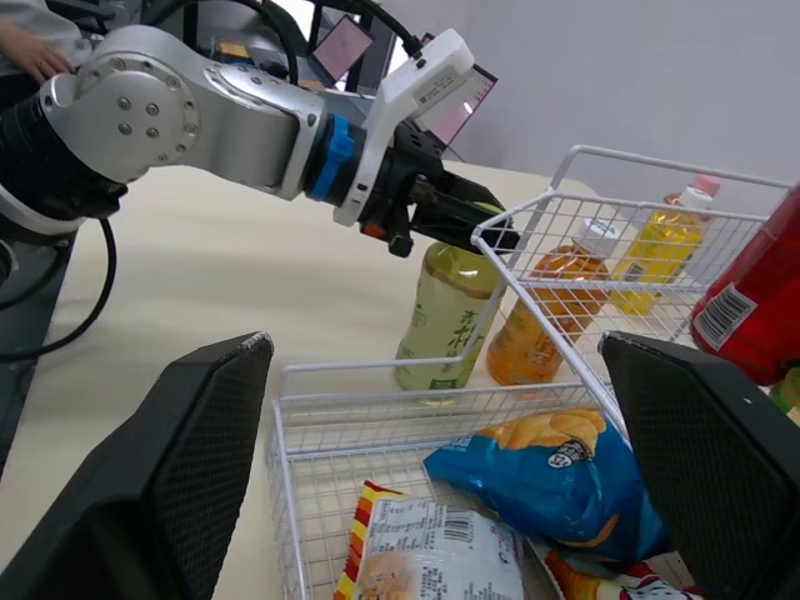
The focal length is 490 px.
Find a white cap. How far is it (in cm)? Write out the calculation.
Location: (595, 236)
Endpoints: (579, 226), (614, 246)
Apparent size = sqrt((614 - 579)^2 + (246 - 226)^2) = 40 px
Physical size ≈ 2.8 cm
Depth = focal length * physical size / apparent size = 490 * 2.8 / 40 = 34.3 cm
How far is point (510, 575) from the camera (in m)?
0.242
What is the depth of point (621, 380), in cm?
9.6
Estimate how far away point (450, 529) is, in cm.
25.1
